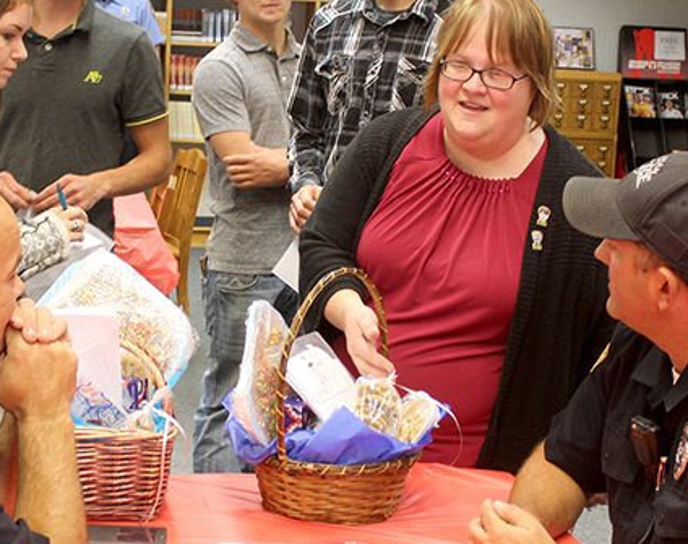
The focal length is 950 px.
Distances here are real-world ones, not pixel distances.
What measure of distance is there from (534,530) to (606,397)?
0.32 meters

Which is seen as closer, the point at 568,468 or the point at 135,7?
the point at 568,468

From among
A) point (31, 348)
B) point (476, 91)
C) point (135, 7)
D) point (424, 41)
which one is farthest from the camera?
point (135, 7)

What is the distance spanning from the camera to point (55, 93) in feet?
8.13

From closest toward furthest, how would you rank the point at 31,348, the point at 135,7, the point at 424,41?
1. the point at 31,348
2. the point at 424,41
3. the point at 135,7

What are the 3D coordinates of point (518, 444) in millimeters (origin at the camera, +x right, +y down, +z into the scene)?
(329, 325, 1802)

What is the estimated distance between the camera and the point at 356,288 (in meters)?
1.84

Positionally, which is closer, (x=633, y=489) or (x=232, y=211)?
(x=633, y=489)

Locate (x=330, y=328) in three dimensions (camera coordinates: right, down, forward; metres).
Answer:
(-0.03, 0.11, 1.91)

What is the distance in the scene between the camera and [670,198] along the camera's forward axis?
127cm

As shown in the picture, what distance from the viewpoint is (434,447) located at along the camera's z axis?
1.79m

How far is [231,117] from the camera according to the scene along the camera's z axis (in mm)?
2862

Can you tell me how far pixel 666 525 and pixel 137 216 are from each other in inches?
116

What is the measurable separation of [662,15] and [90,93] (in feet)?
23.3

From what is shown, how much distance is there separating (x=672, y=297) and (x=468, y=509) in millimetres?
488

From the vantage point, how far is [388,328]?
185 cm

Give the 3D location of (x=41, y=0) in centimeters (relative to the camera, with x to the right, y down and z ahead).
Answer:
(-81, -72, 250)

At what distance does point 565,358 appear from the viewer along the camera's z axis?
1815 millimetres

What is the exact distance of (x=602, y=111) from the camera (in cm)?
793

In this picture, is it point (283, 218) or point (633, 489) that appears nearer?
point (633, 489)

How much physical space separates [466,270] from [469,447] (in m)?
0.33

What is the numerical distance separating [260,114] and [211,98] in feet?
0.55

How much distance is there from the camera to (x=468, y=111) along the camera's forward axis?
5.99 feet
